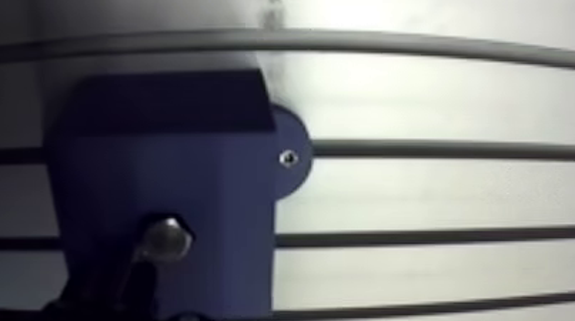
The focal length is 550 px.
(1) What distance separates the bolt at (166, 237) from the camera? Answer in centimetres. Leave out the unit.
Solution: 17.6
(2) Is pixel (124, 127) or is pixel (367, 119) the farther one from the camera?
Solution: pixel (367, 119)
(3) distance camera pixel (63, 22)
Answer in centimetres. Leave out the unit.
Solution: 21.1
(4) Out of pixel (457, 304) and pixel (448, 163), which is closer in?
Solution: pixel (448, 163)
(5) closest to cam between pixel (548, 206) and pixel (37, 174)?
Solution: pixel (37, 174)
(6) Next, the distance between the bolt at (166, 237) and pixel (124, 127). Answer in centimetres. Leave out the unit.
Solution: 3.9
